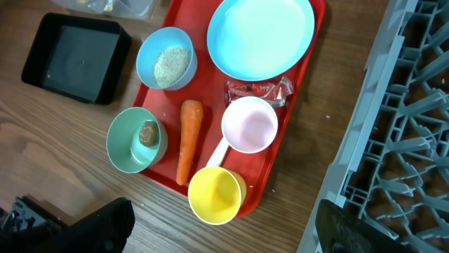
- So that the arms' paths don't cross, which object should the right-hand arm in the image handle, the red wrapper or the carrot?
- the red wrapper
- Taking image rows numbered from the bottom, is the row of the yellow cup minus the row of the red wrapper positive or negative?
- negative
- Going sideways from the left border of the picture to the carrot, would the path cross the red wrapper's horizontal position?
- no
